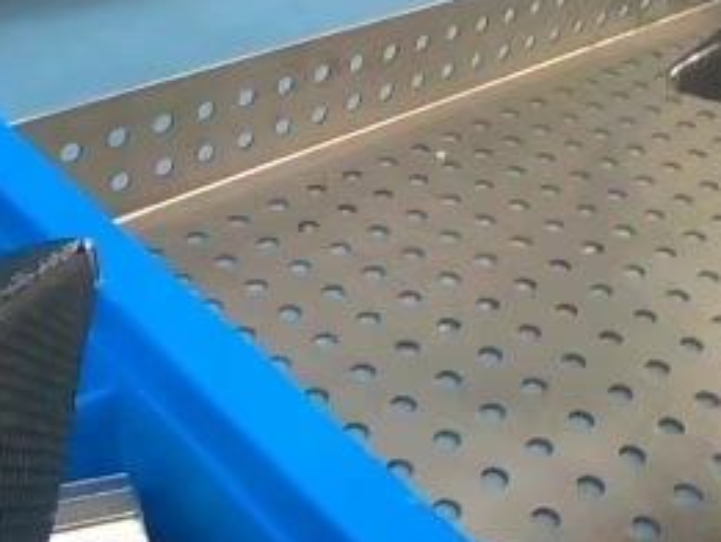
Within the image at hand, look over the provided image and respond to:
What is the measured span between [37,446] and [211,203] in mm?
240

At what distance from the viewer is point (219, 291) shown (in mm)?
291

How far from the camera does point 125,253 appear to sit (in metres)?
0.204

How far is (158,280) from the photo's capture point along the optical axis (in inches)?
7.82

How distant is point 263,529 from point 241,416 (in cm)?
1.8

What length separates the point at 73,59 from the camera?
400mm

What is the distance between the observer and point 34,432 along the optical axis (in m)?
0.088

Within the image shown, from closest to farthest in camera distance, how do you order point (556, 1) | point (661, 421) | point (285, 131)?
point (661, 421), point (285, 131), point (556, 1)

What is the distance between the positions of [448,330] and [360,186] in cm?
7.2

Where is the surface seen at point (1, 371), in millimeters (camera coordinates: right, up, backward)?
(-27, -8, -82)

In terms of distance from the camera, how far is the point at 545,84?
402 millimetres

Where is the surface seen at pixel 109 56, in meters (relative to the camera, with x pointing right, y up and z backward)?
(-0.095, 0.081, -0.404)

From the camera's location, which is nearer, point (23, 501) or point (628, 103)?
point (23, 501)

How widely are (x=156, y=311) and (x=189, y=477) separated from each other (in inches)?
1.15

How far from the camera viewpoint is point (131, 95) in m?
0.304

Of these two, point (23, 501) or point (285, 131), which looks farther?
point (285, 131)

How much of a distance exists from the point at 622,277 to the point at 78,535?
17.9cm

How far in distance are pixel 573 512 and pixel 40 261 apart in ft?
0.548

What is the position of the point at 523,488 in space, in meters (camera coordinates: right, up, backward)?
(0.035, -0.046, -0.240)

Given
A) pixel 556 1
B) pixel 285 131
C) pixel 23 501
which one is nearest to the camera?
pixel 23 501

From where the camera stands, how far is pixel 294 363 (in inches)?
10.59

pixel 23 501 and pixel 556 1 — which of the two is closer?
pixel 23 501

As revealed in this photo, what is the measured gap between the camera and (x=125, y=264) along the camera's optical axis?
20.2 cm
